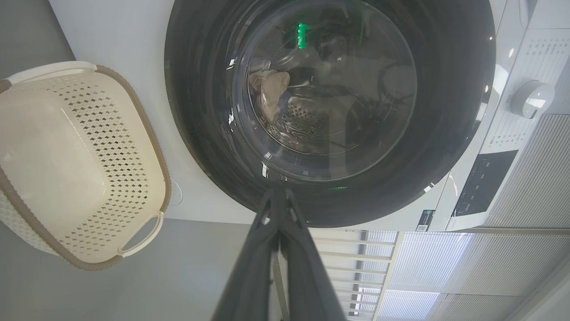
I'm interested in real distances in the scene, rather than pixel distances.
What's the length of the vector from the spot at (91, 146) to the spot at (362, 67)?

Roughly 20.7 inches.

what is distance of the spot at (103, 15) to the camera

Roughly 13.0 inches.

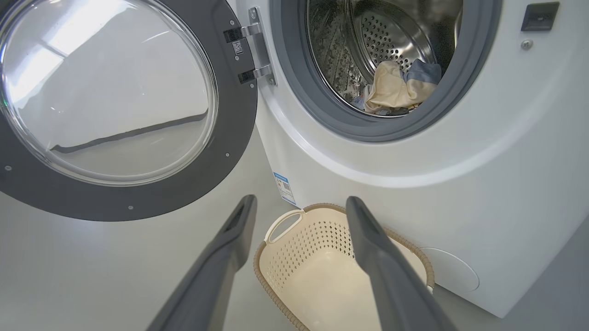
What's the length of the vector from the steel drum at (391, 41) to the spot at (182, 69)?

Roughly 19.0 inches.

what is distance of the steel drum at (391, 41) to the camera

Roughly 21.5 inches.

